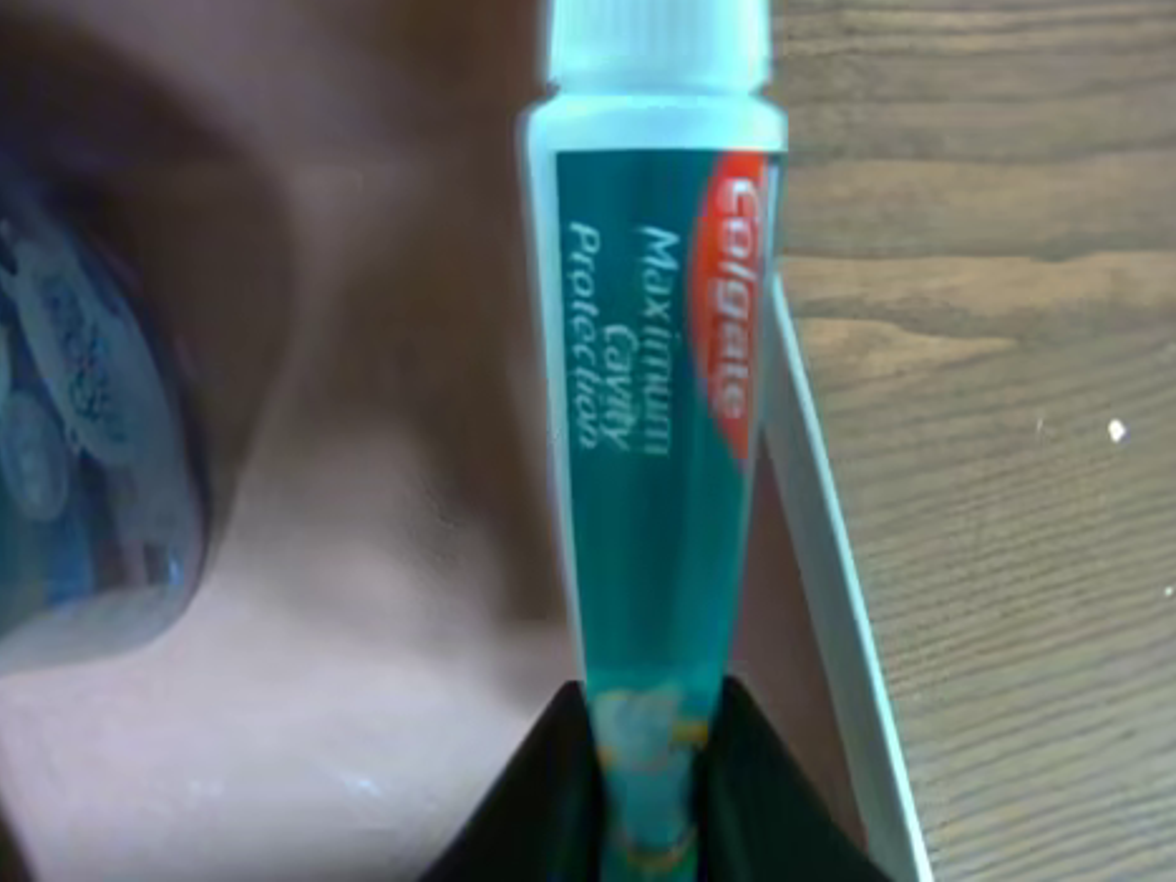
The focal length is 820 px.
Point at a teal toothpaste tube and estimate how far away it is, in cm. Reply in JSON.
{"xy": [658, 137], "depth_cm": 6.3}
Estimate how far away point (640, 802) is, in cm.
7.7
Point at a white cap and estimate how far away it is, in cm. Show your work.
Pixel: (653, 28)
Edges: (552, 32), (769, 32)
Apparent size = 769 - 552 = 217 px
True size ~ 1.8 cm
Distance from the camera = focal length * true size / apparent size = 820 * 1.8 / 217 = 6.8 cm
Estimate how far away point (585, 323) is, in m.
0.067
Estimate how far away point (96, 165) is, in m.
0.161
